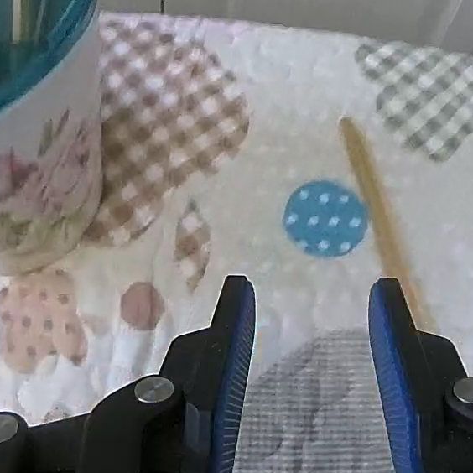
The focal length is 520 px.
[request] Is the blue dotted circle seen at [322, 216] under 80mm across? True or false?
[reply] true
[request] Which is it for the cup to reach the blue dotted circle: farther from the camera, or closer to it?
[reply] farther
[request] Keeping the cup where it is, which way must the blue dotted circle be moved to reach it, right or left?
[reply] left
